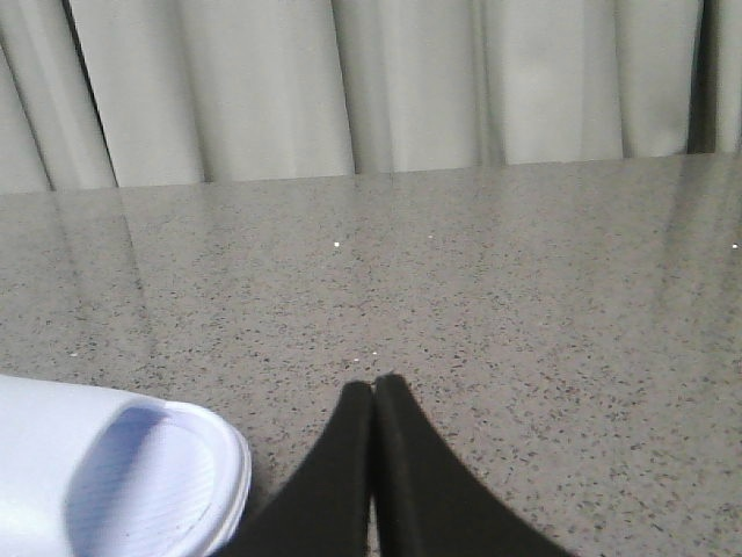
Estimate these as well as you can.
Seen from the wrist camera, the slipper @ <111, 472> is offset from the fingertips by 9 centimeters to the left.
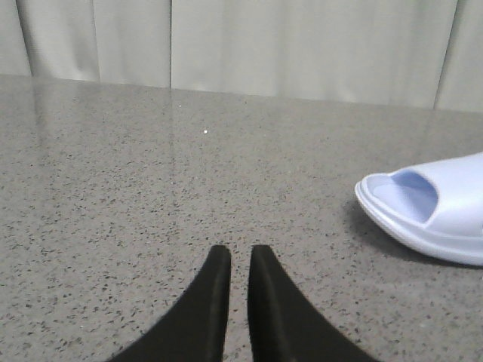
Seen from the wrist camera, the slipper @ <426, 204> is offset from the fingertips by 14 centimeters to the right.
